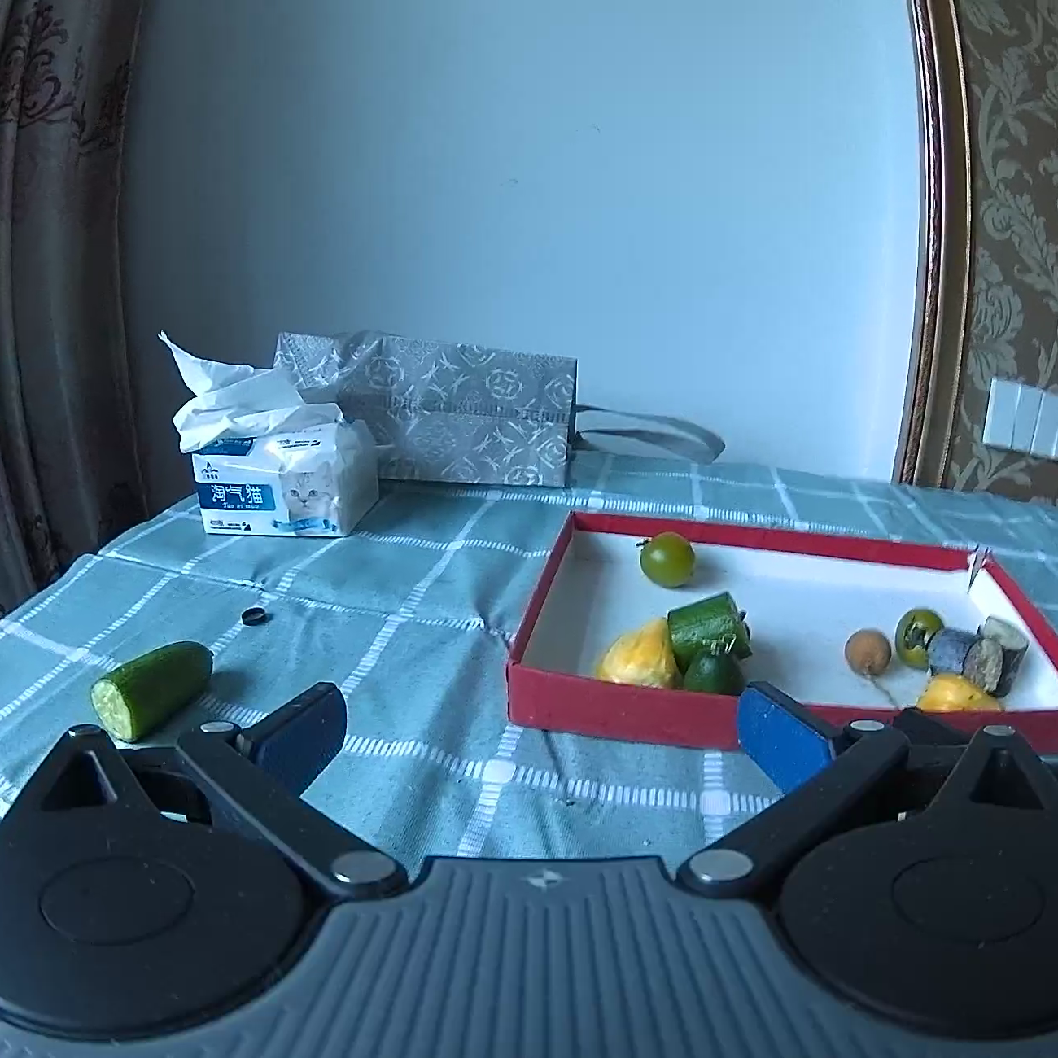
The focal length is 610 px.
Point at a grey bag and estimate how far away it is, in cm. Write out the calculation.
Pixel: (461, 413)
Edges: (488, 483), (506, 351)
Apparent size = √((506 - 488)² + (483 - 351)²) = 133 px
Actual size ≈ 11.8 cm
Distance = focal length · actual size / apparent size = 610 · 11.8 / 133 = 54.1 cm
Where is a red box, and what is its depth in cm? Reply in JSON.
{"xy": [805, 589], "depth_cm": 38.6}
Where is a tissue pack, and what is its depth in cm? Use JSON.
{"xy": [303, 483], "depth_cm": 42.5}
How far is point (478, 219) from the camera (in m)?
0.748
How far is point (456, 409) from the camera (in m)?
0.541
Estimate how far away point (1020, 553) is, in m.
0.459
